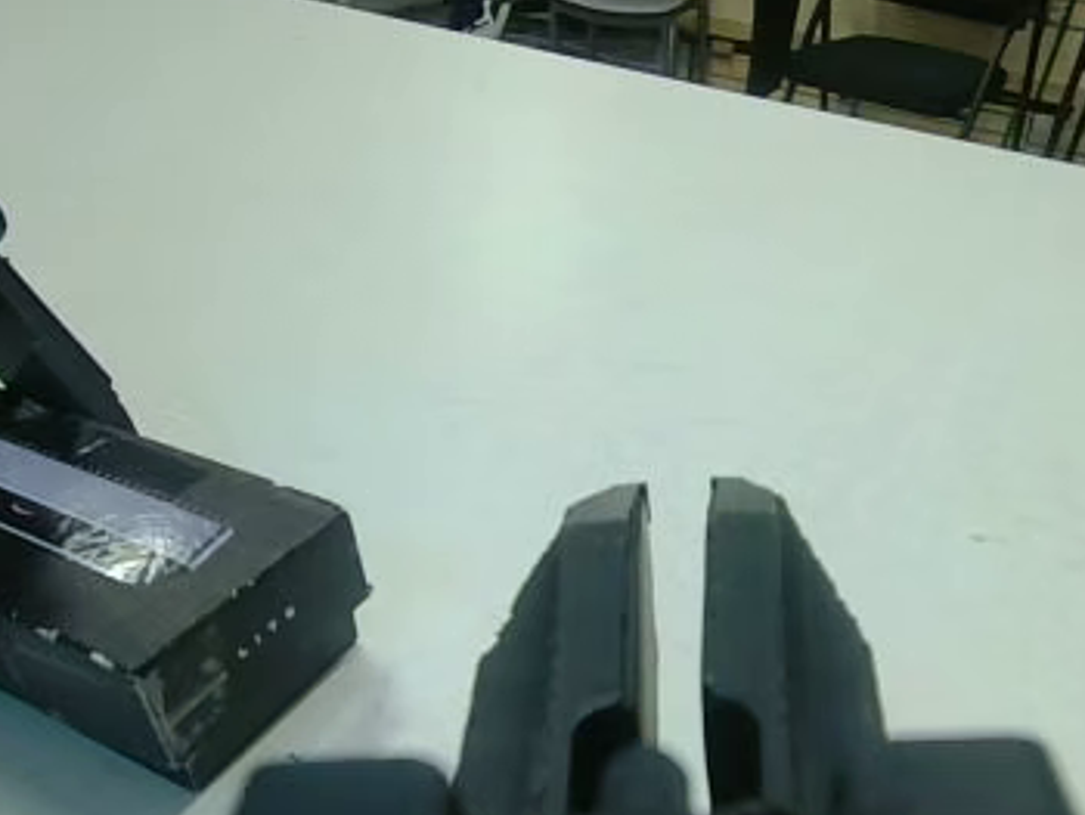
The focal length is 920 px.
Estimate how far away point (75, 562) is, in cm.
17.8
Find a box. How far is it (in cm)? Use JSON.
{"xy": [150, 590], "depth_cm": 17.2}
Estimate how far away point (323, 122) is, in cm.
51.2
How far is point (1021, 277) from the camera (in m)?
0.431
